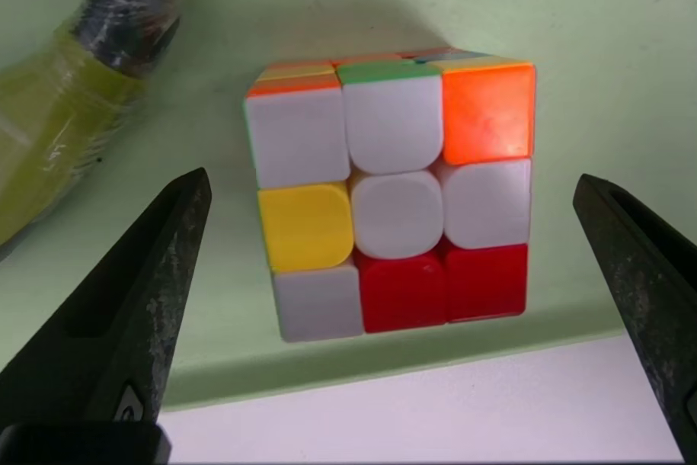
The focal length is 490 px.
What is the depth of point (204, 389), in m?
0.169
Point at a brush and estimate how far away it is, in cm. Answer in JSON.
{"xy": [10, 152], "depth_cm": 11.2}
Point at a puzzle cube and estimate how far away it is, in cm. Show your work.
Location: (392, 192)
Endpoints: (353, 219), (442, 212)
Span in pixels = √((442 − 353)² + (219 − 212)²) = 89 px
True span ≈ 1.8 cm
Depth = focal length × true span ÷ span in pixels = 490 × 1.8 ÷ 89 = 9.9 cm
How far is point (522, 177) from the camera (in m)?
0.097
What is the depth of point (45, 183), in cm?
11.8
